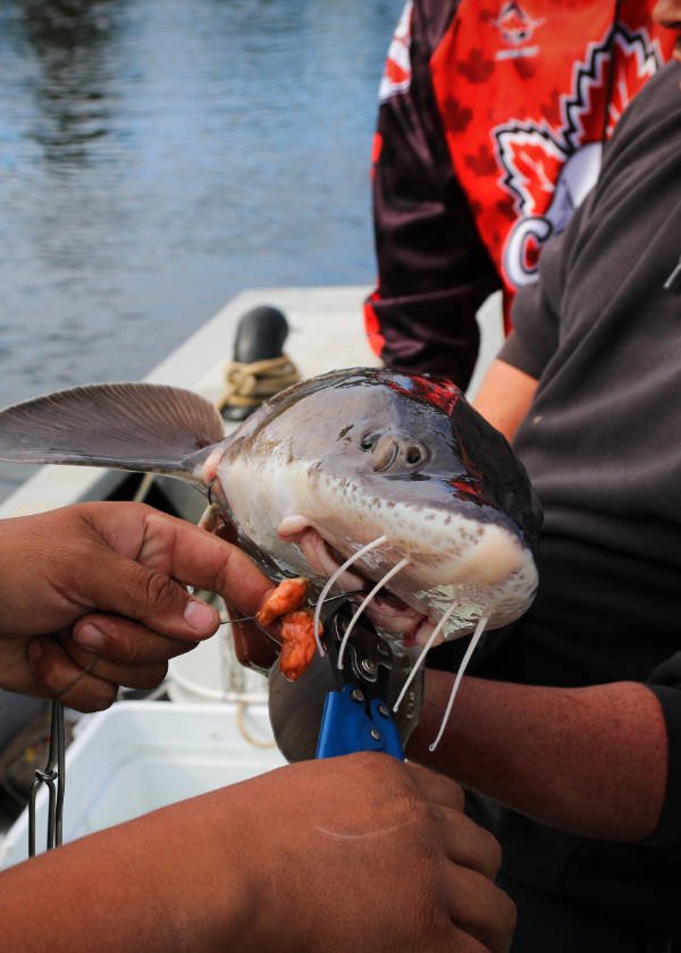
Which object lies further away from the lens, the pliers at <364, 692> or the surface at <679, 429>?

The surface at <679, 429>.

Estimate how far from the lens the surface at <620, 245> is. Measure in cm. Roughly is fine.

110 cm.

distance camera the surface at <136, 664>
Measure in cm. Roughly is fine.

85 cm.

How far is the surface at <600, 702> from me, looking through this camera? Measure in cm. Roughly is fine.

93 cm.

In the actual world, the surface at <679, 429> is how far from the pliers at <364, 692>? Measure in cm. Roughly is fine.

33 cm.

